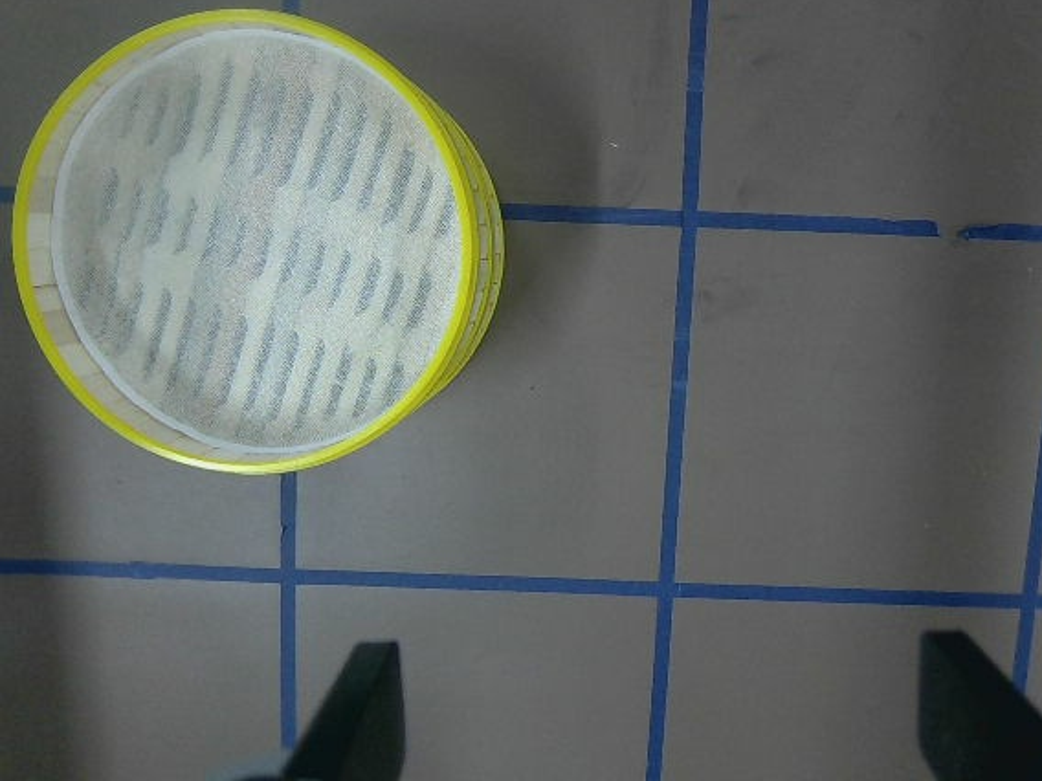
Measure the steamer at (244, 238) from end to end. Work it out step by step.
Physical size ≈ 21.2 cm
Endpoints: (80, 75), (415, 409)
Apparent size = √((415 − 80)² + (409 − 75)²) = 473 px
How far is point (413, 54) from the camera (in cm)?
50.6
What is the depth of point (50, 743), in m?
0.56
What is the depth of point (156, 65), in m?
0.40
